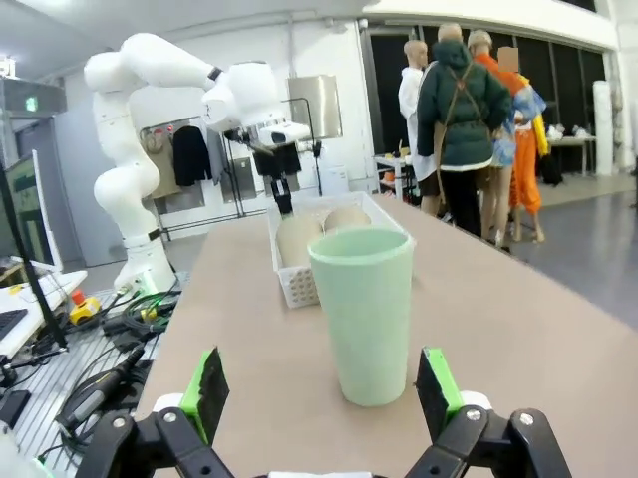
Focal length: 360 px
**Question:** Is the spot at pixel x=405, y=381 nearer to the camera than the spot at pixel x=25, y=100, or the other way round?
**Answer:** spot at pixel x=405, y=381

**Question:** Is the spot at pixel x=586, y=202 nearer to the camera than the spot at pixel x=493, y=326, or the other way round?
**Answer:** spot at pixel x=493, y=326

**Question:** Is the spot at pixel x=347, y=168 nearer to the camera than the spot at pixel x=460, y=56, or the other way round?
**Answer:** spot at pixel x=460, y=56

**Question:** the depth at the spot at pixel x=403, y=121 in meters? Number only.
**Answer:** 4.2

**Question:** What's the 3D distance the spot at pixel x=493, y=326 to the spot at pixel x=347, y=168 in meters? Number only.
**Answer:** 4.0

